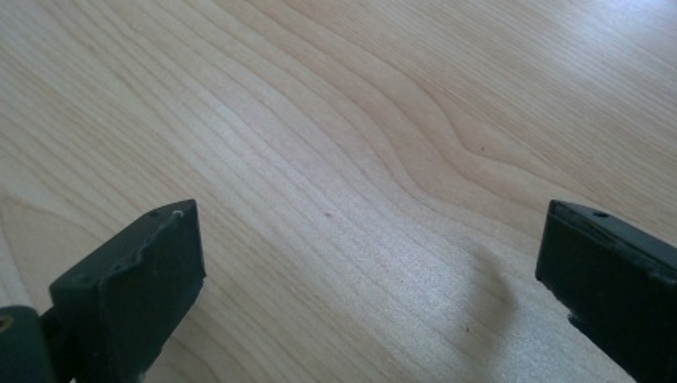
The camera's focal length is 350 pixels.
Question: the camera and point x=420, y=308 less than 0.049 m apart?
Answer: no

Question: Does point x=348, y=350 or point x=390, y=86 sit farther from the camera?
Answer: point x=390, y=86

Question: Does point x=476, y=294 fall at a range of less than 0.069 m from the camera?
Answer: no

